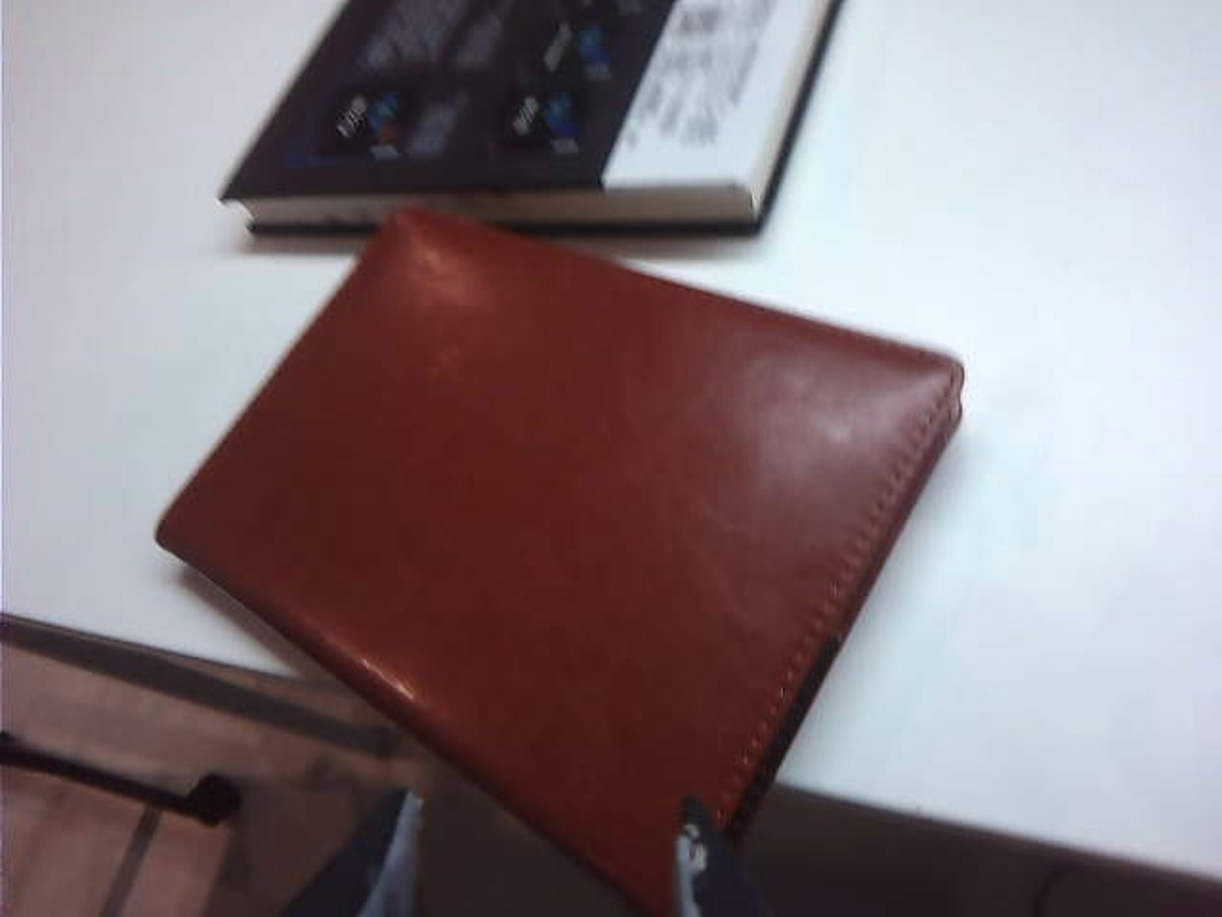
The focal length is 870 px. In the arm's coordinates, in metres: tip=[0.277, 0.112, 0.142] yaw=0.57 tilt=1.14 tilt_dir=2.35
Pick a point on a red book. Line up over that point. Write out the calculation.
Red book: pixel (573, 575)
Spot straight below the gripper: (808, 895)
Offset right in the picture ~ -0.048 m
Offset up in the picture ~ 0.071 m
Picture right, in the arm's axes = (cos(yaw), sin(yaw)) = (cos(0.57), sin(0.57)) = (0.842, 0.540)
Picture up, in the arm's axes = (-sin(yaw), cos(yaw)) = (-0.540, 0.842)
Move = offset right * picture right + offset up * picture up = -0.048 * (0.842, 0.540) + 0.071 * (-0.540, 0.842) = (-0.079, 0.034) m
New position = tip + move = (0.277, 0.112) + (-0.079, 0.034) = (0.198, 0.146) m
Length of the move = sqrt((-0.079)**2 + 0.034**2) = 0.086 m
Lined up before moving (within 0.02 m)? 0.086 >= 0.02, so no
